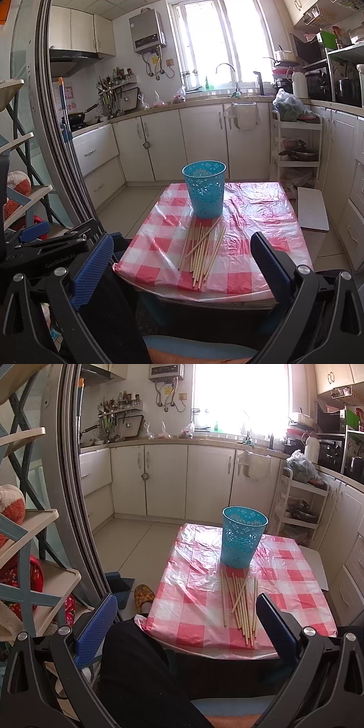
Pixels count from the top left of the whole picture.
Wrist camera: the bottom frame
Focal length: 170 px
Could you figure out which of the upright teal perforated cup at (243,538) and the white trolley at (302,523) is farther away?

In terms of distance to the camera, between the upright teal perforated cup at (243,538) and the white trolley at (302,523) the larger belongs to the white trolley.

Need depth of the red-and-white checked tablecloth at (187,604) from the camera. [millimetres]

In camera coordinates, the red-and-white checked tablecloth at (187,604) has a depth of 397 mm.

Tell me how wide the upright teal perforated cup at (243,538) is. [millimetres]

For the upright teal perforated cup at (243,538), the width is 113 mm.

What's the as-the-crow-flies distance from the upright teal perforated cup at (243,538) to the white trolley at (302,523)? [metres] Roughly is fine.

From the upright teal perforated cup at (243,538) to the white trolley at (302,523) it is 0.97 m.

